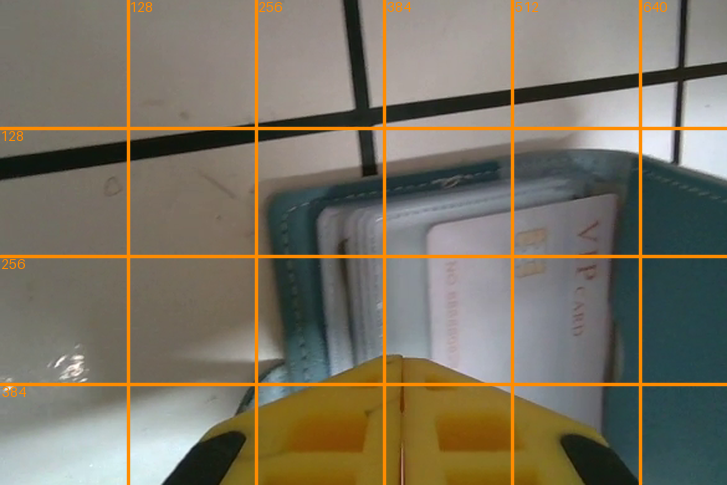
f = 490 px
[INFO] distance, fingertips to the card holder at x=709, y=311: 69 millimetres
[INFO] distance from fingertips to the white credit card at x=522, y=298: 43 millimetres
